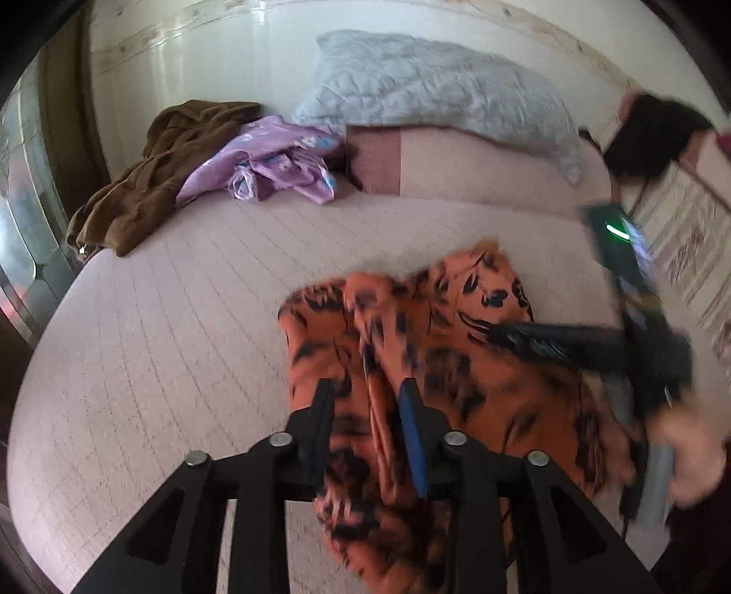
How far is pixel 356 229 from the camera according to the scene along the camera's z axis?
0.386 metres

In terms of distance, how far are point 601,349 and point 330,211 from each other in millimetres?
399

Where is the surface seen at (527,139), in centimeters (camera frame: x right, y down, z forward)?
(31.6, -33.7, 39.4)

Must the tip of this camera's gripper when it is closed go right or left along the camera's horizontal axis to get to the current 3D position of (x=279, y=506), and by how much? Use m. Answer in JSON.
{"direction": "left", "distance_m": 0.021}

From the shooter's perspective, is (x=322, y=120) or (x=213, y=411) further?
(x=322, y=120)

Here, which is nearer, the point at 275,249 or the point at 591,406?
the point at 591,406

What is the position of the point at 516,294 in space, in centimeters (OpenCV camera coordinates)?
(14.0, -1.7, 23.1)

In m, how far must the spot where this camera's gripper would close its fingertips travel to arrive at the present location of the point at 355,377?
0.044

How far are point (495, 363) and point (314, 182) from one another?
38.2cm

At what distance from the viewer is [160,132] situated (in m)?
0.498

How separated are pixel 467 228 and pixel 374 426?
1.228 feet

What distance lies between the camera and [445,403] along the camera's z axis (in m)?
0.146

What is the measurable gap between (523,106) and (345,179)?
1.281 ft

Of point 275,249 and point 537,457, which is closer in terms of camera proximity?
point 537,457

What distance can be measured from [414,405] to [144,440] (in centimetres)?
22.5

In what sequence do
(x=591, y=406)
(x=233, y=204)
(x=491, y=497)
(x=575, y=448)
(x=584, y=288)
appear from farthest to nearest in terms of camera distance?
(x=233, y=204)
(x=584, y=288)
(x=591, y=406)
(x=575, y=448)
(x=491, y=497)

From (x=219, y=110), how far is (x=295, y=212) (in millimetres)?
451

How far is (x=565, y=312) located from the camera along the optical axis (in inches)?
11.63

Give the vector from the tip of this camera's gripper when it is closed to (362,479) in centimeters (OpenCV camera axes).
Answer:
(0.0, 5.3, 0.1)

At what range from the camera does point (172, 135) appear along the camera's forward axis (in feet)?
1.635

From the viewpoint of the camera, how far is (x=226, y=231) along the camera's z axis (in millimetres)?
364

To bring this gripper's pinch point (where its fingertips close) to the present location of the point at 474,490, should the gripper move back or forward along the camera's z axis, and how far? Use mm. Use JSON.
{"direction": "back", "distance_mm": 74}

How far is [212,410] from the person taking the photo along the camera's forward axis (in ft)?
0.637

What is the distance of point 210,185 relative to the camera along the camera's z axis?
0.385 m

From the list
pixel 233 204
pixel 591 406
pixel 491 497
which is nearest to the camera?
pixel 491 497

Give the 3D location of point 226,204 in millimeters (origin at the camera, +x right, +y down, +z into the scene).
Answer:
(-231, -183, 407)

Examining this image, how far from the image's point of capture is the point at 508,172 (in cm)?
47.2
